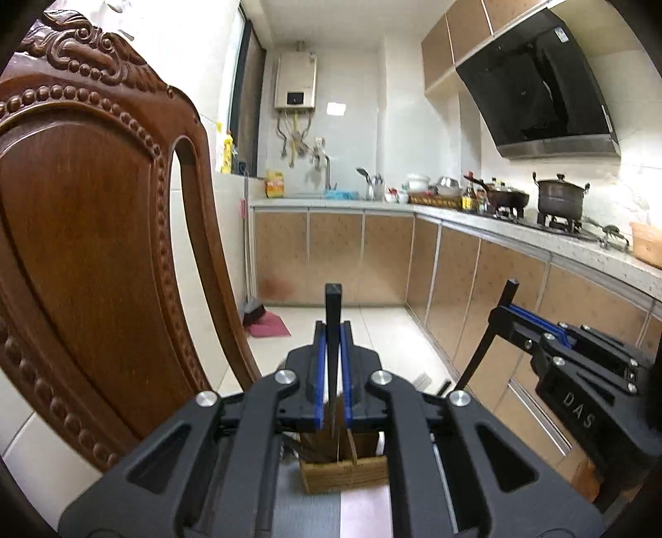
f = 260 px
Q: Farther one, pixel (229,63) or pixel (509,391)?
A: pixel (229,63)
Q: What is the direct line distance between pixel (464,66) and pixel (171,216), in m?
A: about 1.711 m
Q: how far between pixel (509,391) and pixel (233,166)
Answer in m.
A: about 1.706 m
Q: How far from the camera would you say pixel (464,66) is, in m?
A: about 1.032 m
